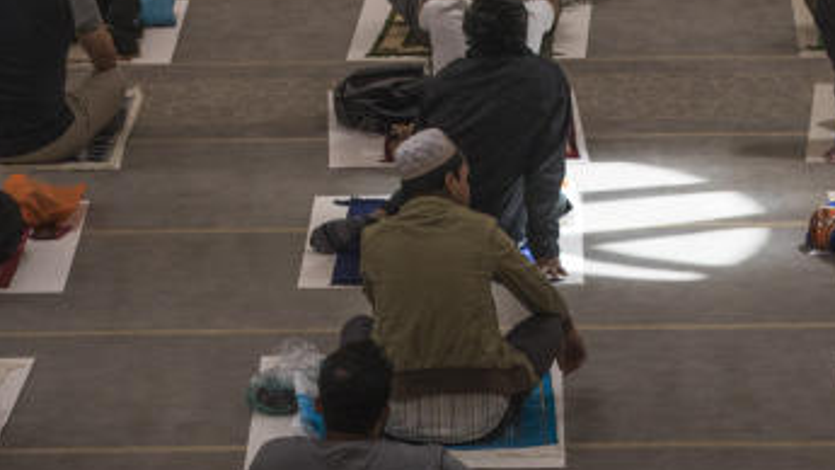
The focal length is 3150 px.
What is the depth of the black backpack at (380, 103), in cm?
1242.2
